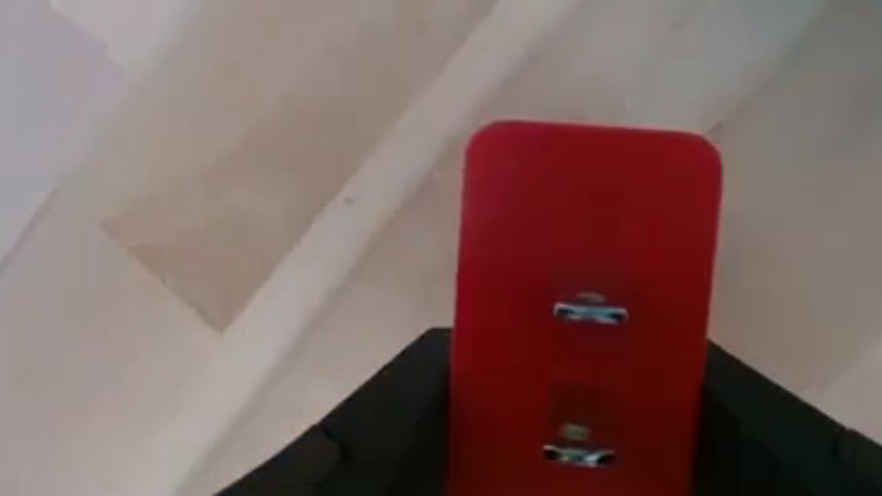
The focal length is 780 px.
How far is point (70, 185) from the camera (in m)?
0.159
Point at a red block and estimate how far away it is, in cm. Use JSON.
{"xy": [581, 327], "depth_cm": 8.4}
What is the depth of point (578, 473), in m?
0.086
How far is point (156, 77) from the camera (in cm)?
15.4
